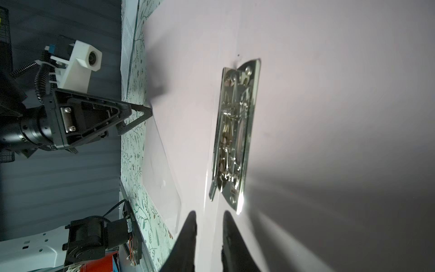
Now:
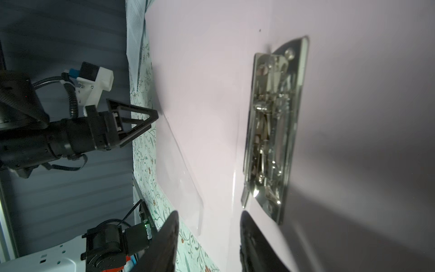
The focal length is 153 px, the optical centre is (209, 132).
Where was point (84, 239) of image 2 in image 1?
[67, 229]
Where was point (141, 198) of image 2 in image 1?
[125, 198]
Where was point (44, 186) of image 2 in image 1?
[32, 187]
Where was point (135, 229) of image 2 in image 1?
[116, 224]
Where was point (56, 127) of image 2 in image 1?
moved
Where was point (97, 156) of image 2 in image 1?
[87, 161]
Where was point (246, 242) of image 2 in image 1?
on the gripper
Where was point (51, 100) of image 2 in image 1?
hidden
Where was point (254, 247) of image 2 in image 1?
on the gripper
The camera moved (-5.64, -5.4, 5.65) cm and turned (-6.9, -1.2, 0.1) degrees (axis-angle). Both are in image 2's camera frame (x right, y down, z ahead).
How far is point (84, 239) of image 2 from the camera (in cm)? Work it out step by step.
Same point in image 1: (67, 229)
Lens distortion: small, but non-square pixels can throw off triangulation
Depth by eye: about 34.8 cm
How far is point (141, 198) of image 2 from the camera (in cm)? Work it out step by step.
Same point in image 1: (125, 198)
Lens distortion: small, but non-square pixels can throw off triangulation
Depth by eye: about 52.5 cm
